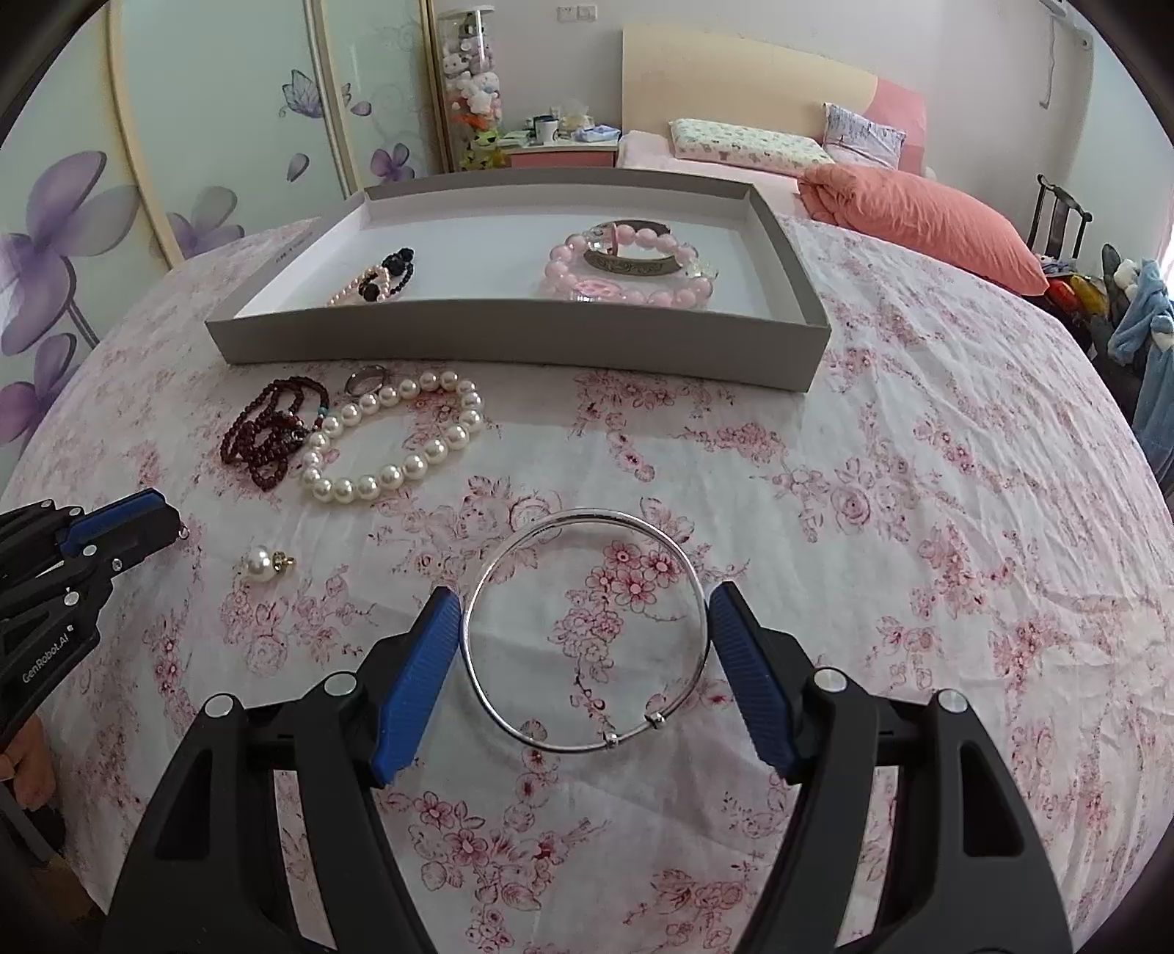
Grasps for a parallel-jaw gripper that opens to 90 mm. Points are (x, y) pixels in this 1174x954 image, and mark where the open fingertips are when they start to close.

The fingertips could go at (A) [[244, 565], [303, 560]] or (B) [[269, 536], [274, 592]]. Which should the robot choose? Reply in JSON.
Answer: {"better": "B", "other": "slips"}

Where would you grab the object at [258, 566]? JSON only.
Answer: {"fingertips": [[269, 530], [275, 599]]}

